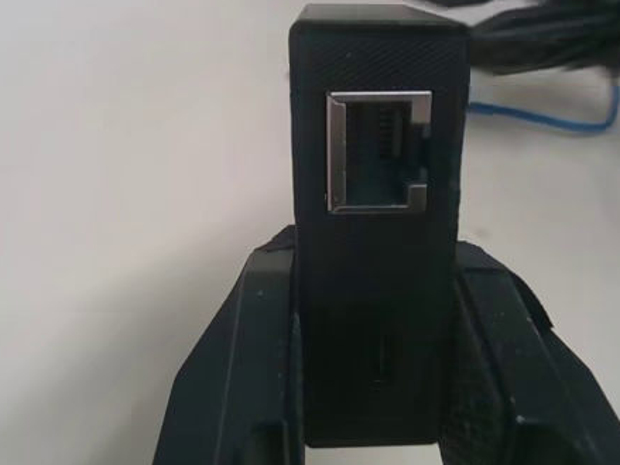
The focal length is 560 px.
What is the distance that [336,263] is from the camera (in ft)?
0.25

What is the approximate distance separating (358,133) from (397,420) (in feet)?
0.13

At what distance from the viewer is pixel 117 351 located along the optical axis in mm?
150

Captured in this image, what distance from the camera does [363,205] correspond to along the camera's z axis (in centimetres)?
7.3

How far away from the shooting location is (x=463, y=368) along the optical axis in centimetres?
7.1

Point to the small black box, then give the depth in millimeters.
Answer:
[377,215], 73 millimeters

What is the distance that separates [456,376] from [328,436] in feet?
0.07

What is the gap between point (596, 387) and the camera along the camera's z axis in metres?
0.06

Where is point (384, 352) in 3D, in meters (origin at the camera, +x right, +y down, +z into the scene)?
(0.010, 0.016, 0.077)

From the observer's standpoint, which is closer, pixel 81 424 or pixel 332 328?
pixel 332 328

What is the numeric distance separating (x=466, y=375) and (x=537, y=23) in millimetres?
195

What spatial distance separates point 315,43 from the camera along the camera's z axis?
0.07 meters

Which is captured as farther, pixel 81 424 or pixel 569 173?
pixel 569 173

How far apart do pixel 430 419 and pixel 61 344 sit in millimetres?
106

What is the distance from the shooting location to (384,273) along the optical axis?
0.244ft

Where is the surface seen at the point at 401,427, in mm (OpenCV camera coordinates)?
(13, 27, 80)

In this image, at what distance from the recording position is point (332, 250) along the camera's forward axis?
0.245ft

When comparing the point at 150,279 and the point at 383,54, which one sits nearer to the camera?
the point at 383,54
